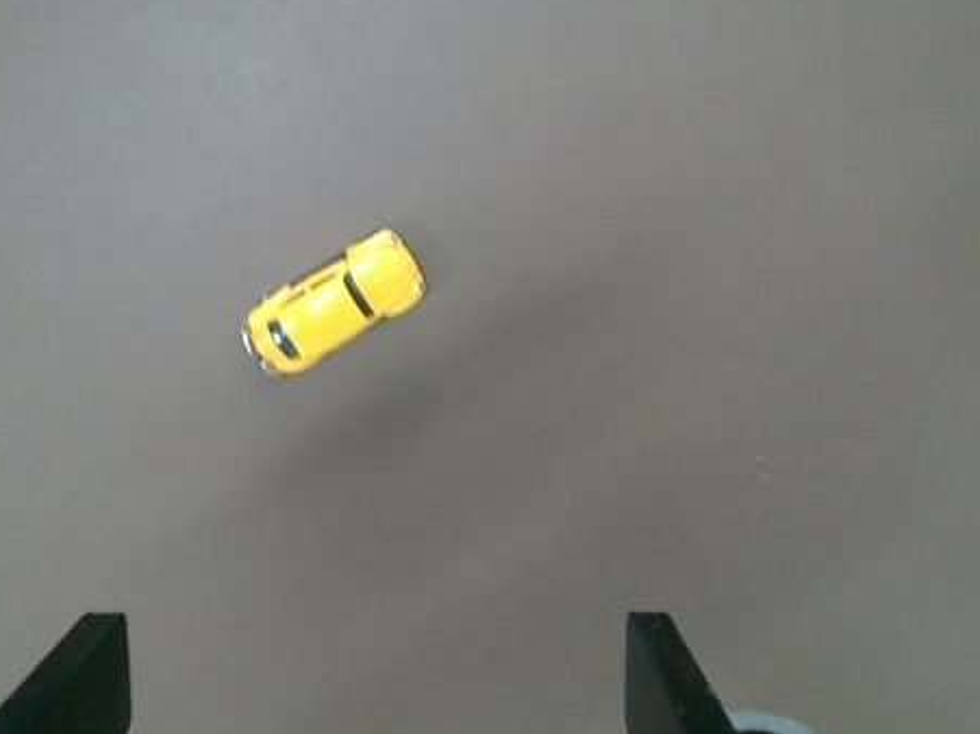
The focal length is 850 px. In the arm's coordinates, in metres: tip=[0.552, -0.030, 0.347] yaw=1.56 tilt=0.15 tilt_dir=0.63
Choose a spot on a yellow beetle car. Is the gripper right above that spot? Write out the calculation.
Yellow beetle car: at (322, 311)
Going straight down, the gripper lands at: (363, 300)
Gap right in the picture ≈ -0.024 m
Gap up in the picture ≈ -0.004 m
Picture right, in the arm's axes = (cos(yaw), sin(yaw)) = (cos(1.56), sin(1.56)) = (0.011, 1.000)
Picture up, in the arm's axes = (-sin(yaw), cos(yaw)) = (-1.000, 0.011)
Move = gap right × picture right + gap up × picture up = -0.024 × (0.011, 1.000) + (-0.004) × (-1.000, 0.011) = (0.004, -0.024) m
New position = tip + move = (0.552, -0.030) + (0.004, -0.024) = (0.556, -0.054) m
Length of the move = √(0.004² + (-0.024)²) = 0.024 m
Lined up (within 0.02 m)? 0.024 ≥ 0.02, so no
